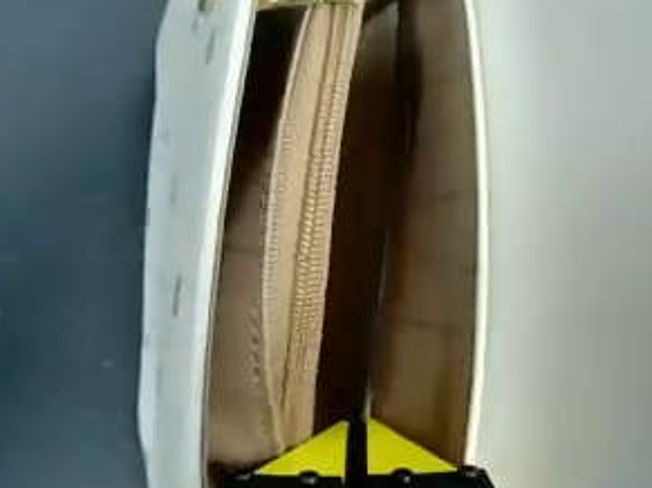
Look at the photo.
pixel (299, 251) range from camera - 89 millimeters.
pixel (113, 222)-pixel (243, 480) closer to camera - Pixel (243, 480).
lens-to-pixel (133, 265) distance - 175 millimeters.
